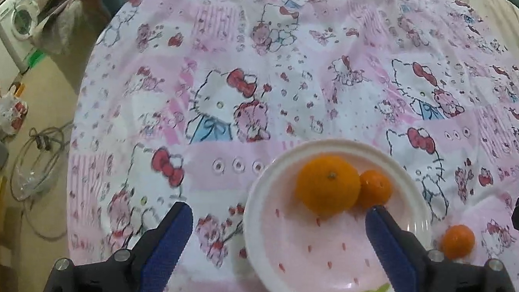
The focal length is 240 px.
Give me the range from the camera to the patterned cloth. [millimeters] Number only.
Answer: 363
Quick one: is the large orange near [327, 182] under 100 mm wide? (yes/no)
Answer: yes
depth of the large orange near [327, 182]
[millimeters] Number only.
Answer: 214
